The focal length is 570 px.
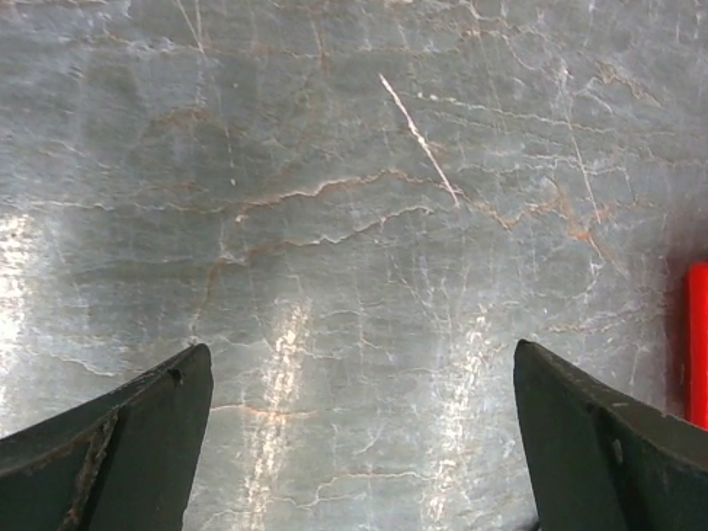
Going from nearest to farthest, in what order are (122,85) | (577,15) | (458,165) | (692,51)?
(122,85) < (458,165) < (577,15) < (692,51)

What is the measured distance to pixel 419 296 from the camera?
0.866 ft

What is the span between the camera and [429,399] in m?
0.270

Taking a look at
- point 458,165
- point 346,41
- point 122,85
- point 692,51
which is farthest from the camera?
point 692,51

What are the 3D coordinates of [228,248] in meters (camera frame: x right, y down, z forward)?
(-0.050, -0.007, 0.230)

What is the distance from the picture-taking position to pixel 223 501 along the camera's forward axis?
0.772ft

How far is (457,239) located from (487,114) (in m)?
0.061

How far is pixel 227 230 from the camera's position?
22.9cm

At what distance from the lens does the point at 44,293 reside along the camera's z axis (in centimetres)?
20.6

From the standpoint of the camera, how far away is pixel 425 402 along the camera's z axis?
0.269m

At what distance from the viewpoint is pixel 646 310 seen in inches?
12.60

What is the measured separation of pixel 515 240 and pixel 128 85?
185 millimetres

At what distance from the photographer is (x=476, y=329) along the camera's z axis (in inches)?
10.90

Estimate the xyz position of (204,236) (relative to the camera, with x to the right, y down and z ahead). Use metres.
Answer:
(-0.059, -0.011, 0.226)

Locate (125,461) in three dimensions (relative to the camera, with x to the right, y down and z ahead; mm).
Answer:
(-39, 33, 96)

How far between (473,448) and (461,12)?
0.684 feet

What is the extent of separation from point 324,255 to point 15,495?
0.184m

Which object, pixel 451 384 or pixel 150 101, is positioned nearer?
pixel 150 101

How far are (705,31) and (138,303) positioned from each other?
33.6 cm

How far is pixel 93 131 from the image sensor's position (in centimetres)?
20.9

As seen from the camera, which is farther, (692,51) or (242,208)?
(692,51)

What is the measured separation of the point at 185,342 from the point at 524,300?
0.165 meters
